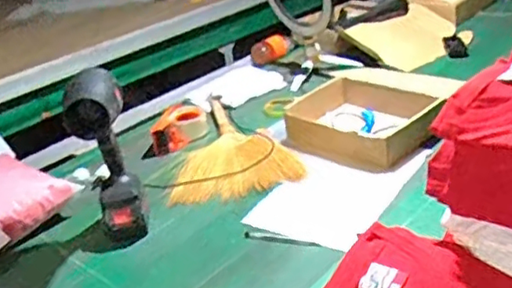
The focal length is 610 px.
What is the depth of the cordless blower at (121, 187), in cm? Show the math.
Opposite edges: (84, 69), (121, 246)
Real size ≈ 30.7 cm
Size in the image = √((121 − 84)² + (246 − 69)²) = 181 px
Distance = focal length × real size / size in the image = 610 × 30.7 / 181 = 103.5 cm
